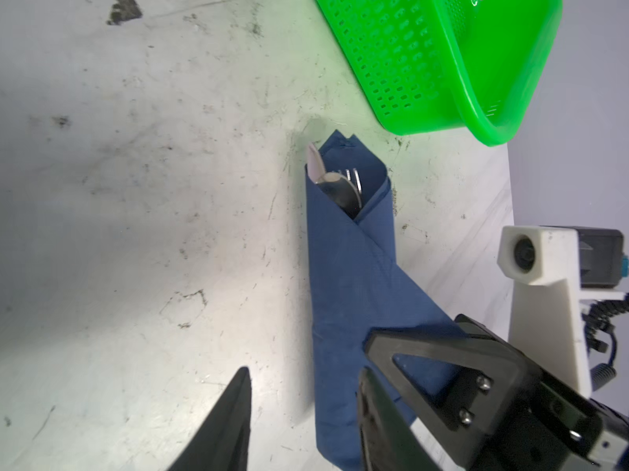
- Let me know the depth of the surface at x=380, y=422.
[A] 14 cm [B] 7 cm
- [B]
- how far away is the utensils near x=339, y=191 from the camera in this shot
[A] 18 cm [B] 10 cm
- [A]
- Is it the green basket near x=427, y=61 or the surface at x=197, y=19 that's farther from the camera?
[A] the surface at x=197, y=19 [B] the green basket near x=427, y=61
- [B]
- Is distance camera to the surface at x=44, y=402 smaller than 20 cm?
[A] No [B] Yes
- [B]
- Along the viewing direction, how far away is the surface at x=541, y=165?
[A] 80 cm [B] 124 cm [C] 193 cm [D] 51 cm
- [D]
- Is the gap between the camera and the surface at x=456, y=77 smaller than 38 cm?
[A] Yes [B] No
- [A]
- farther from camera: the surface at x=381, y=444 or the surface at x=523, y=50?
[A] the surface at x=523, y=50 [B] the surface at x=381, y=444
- [A]
